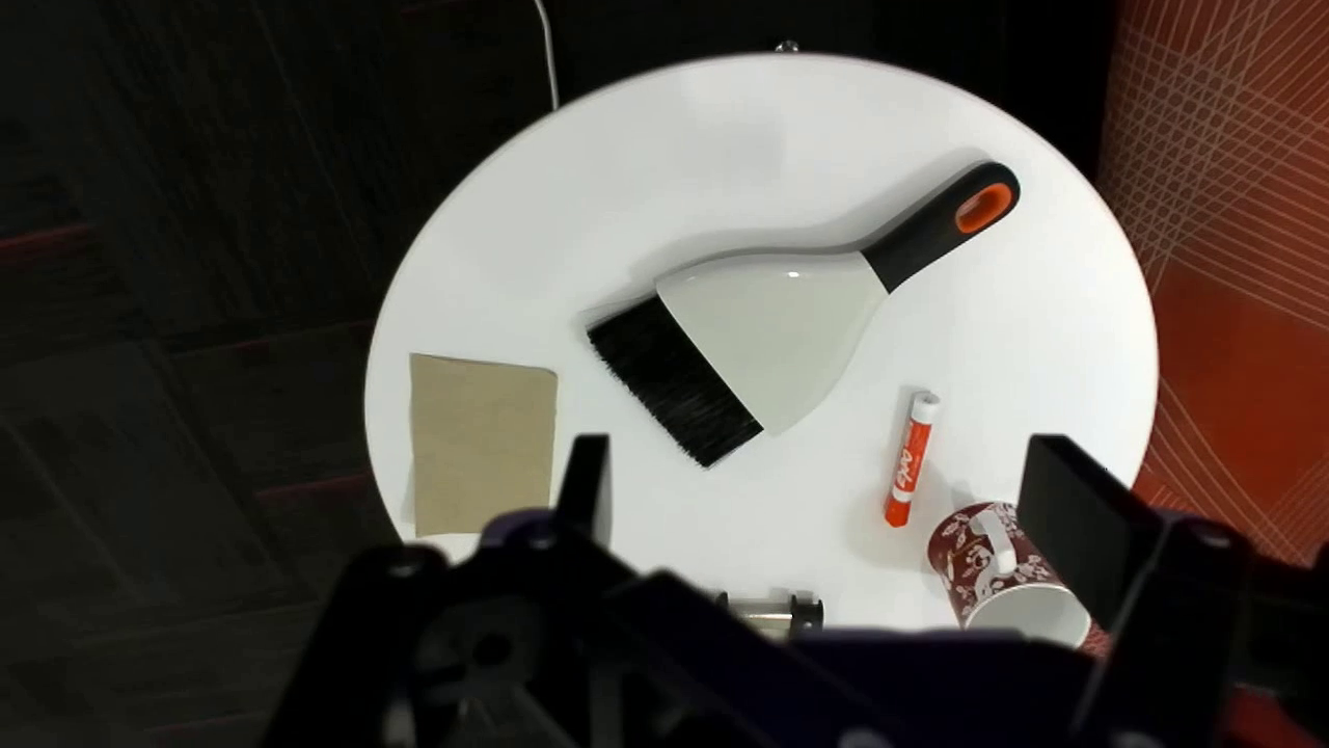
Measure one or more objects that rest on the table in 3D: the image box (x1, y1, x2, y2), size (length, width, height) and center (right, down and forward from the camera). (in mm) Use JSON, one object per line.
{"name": "white hand brush", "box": [589, 162, 1020, 466], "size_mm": [274, 136, 31], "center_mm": [100, -50, 509]}
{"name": "red marker", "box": [885, 391, 940, 527], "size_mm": [112, 21, 21], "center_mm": [187, 64, 582]}

